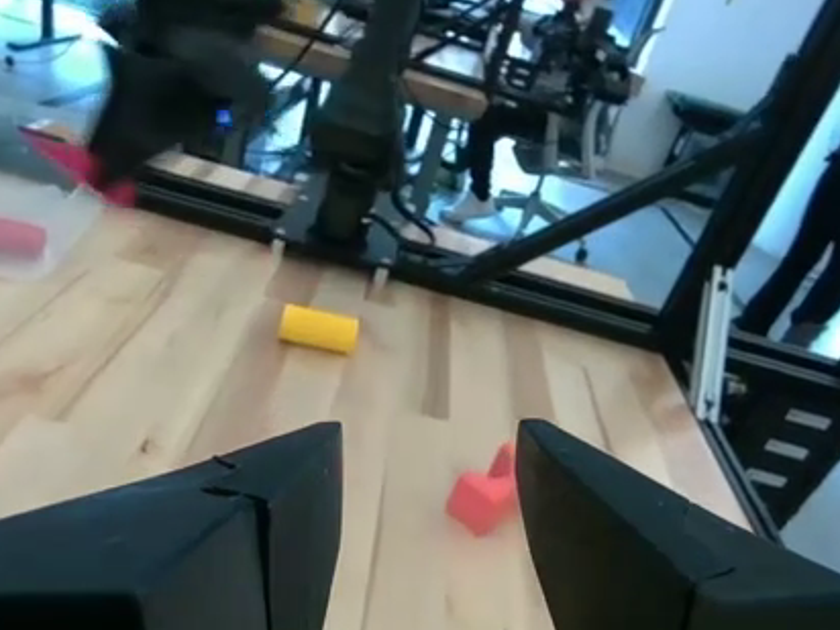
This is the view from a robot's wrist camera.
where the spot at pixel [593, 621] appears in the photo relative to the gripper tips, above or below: below
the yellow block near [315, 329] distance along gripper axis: 40 centimetres
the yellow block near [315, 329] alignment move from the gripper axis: 6 centimetres left, 12 centimetres down
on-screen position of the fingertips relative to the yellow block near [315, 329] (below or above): below
